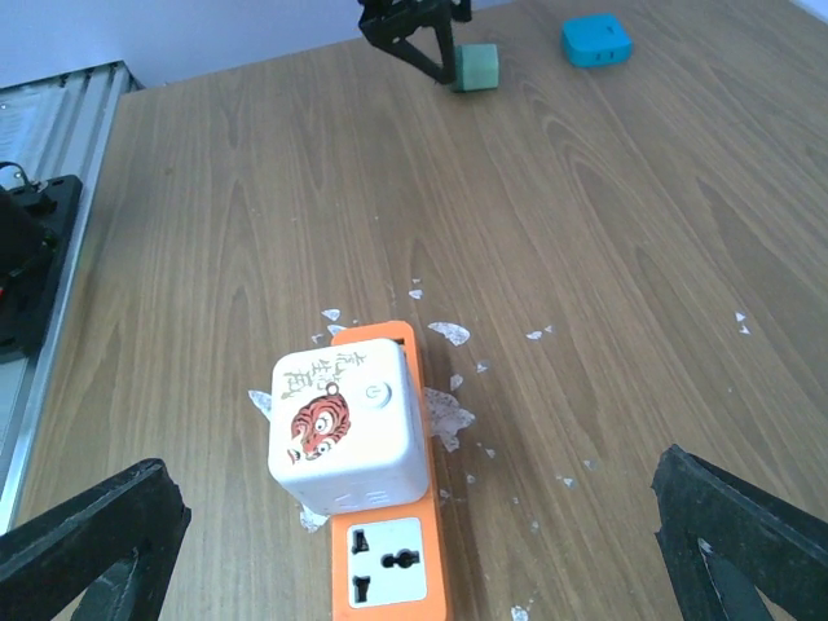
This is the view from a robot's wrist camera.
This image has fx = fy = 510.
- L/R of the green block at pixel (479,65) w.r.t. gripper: right
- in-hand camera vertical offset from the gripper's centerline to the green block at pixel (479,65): up: 7.1 cm
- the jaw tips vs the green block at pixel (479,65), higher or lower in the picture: lower
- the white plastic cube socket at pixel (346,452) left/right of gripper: left
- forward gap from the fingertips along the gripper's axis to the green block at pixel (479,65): 43.9 cm
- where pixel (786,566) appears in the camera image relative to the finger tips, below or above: below
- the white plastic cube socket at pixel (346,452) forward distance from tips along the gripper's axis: 7.6 cm
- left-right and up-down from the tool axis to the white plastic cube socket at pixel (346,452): left: 2.7 cm, then down: 5.9 cm
